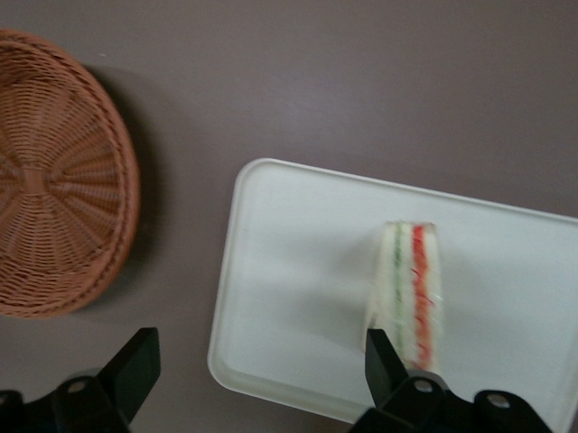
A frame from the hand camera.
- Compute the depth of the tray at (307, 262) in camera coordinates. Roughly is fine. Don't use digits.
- Thirty-seven centimetres
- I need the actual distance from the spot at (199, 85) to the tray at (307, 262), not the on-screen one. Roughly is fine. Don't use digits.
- Twenty-two centimetres
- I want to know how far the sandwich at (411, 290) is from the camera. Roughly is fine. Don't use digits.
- Thirty centimetres
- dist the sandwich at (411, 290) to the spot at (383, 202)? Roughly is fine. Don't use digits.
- Ten centimetres
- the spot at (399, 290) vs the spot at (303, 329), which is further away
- The spot at (303, 329)
